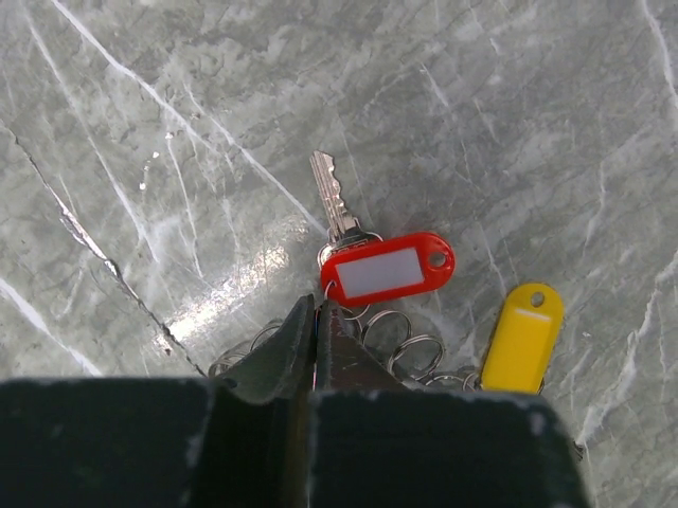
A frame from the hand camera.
In this image, the depth of the spot at x=518, y=230 is roughly 153mm.
In this image, the depth of the spot at x=451, y=236 is roughly 154mm.
In this image, the depth of the spot at x=190, y=225 is roughly 158mm.
In this image, the depth of the spot at x=188, y=152 is roughly 154mm.
In this image, the depth of the spot at x=660, y=232 is roughly 151mm.
In this image, the depth of the spot at x=591, y=296 is roughly 156mm.
The spot at x=591, y=296 lies at a distance from the spot at x=190, y=225 of about 155mm.
The z-distance from the camera to the spot at x=421, y=50 is 145mm.
